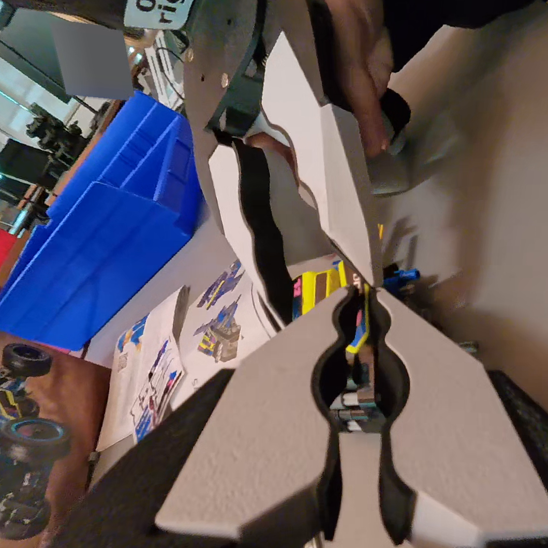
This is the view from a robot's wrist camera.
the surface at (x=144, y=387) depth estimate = 37.2 cm.
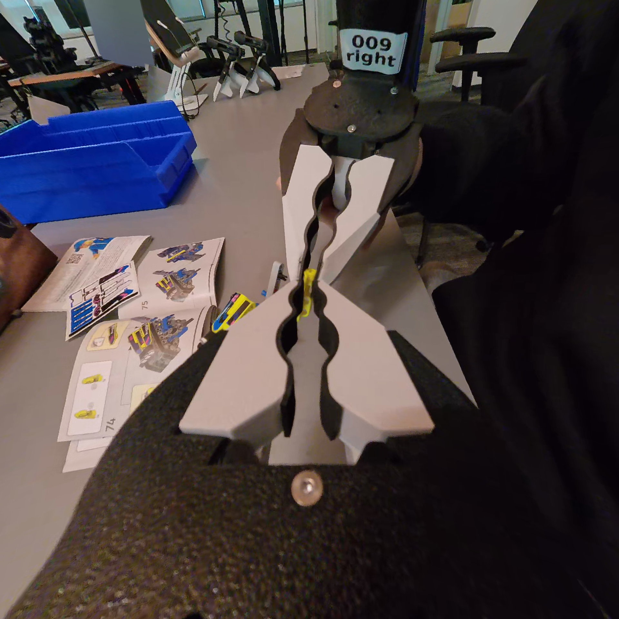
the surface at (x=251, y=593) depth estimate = 3.8 cm.
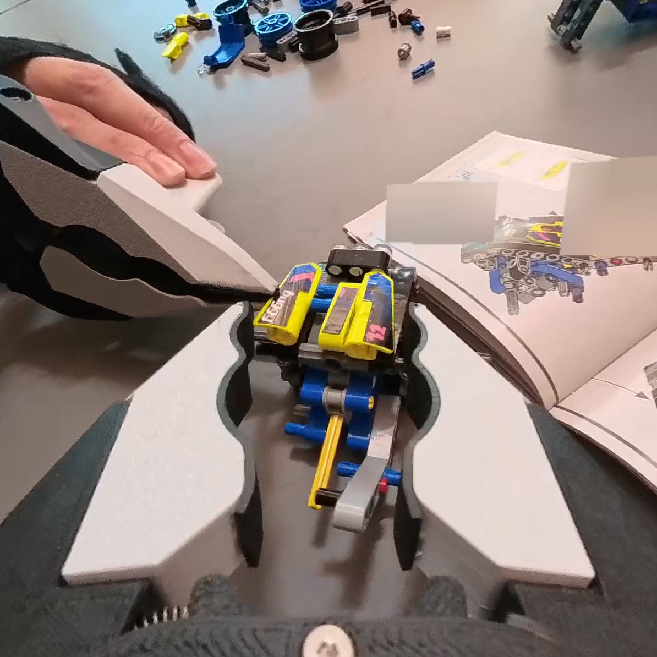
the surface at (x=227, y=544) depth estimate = 6.9 cm.
